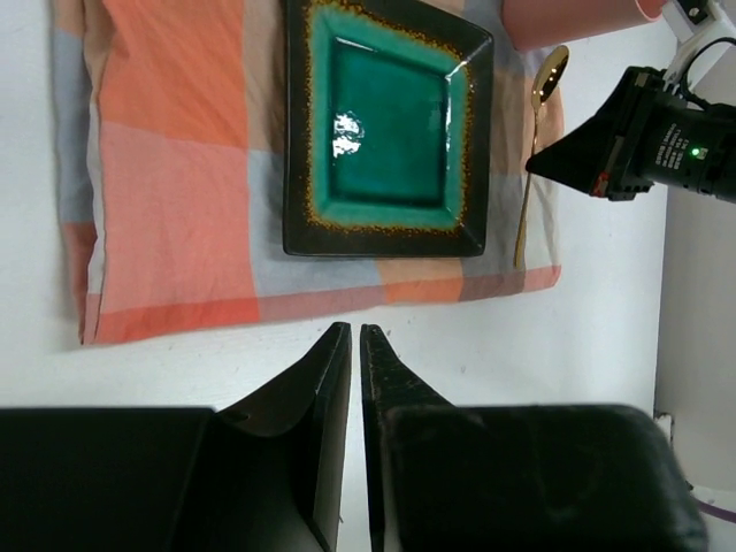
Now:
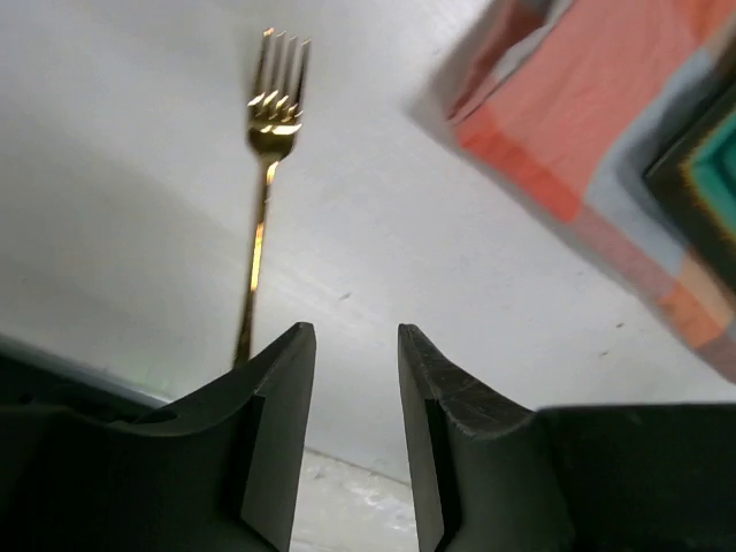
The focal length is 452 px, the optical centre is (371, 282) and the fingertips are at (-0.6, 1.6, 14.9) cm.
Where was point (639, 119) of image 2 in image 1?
[252, 215]
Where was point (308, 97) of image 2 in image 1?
out of view
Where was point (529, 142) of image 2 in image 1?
[178, 294]
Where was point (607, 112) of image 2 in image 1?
[221, 230]
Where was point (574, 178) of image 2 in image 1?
[237, 288]
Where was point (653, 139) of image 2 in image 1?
[275, 217]
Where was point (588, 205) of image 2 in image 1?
[264, 295]
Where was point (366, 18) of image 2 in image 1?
out of view
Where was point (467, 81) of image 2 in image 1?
[77, 306]
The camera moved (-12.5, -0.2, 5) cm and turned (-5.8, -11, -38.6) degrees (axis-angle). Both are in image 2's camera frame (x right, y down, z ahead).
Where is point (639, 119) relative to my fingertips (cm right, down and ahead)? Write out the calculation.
In image 1: (252, 215)
Lens distortion: small
Corrected for the turn = (252, 215) rotated by (5.8, 11, 38.6) degrees = (416, 140)
Disparity in x = 416 - 639 = -223 px
Pixels from centre = 416 - 371 = 45 px
Depth = (focal length * move right - pixels from centre * move ahead) / disparity = (452 * (-12.5) - 45 * 5) / (-223) = (-5650 - 225) / (-223) = -5875 / (-223) = 26.3 cm
Right of the camera: about 15.8 cm
Down from the camera: about -9.7 cm
From the fingertips = (right, down, depth) - fingertips = (15.8, -9.7, 26.3) - (-0.6, 1.6, 14.9) = (16.4, -11.3, 11.4) cm
Would the fingertips close on that exact spot? no
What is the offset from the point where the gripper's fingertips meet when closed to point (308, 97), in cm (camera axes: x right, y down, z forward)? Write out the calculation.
In image 1: out of view, so can't triangulate
Depth: about 21.7 cm
Right of the camera = (x - centre x) * depth / focal length = (308 - 371) * 21.7 / 452 = -3.0 cm
Down from the camera = (y - centre y) * depth / focal length = (97 - 282) * 21.7 / 452 = -8.9 cm
From the fingertips = (right, down, depth) - fingertips = (-3.0, -8.9, 21.7) - (-0.6, 1.6, 14.9) = (-2.4, -10.5, 6.8) cm
Would the fingertips close on that exact spot? no
